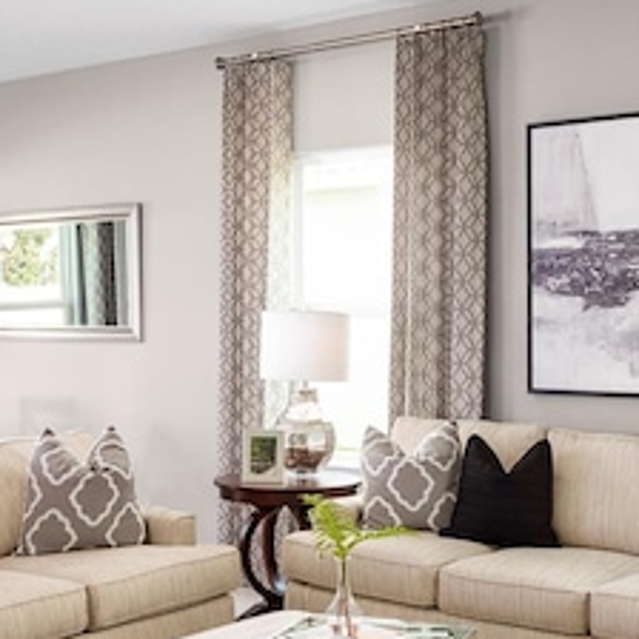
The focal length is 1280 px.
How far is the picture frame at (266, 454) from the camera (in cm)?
548.4
